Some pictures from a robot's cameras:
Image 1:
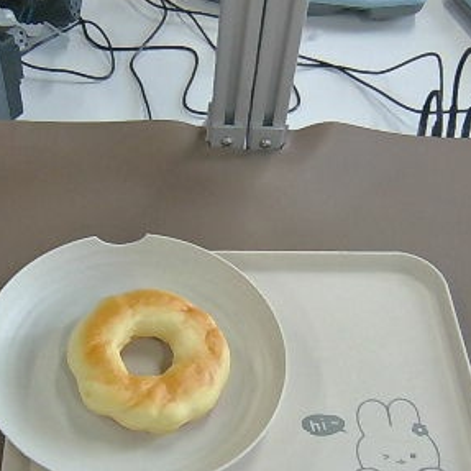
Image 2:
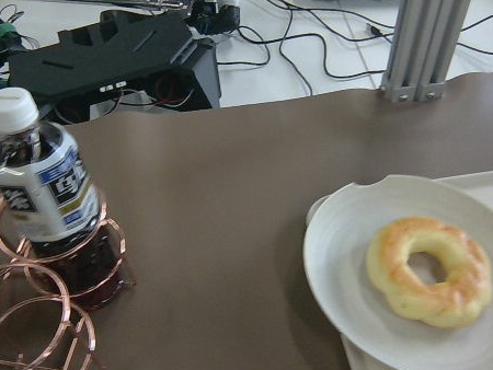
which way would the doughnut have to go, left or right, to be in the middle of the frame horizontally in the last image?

left

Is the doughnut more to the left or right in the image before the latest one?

left

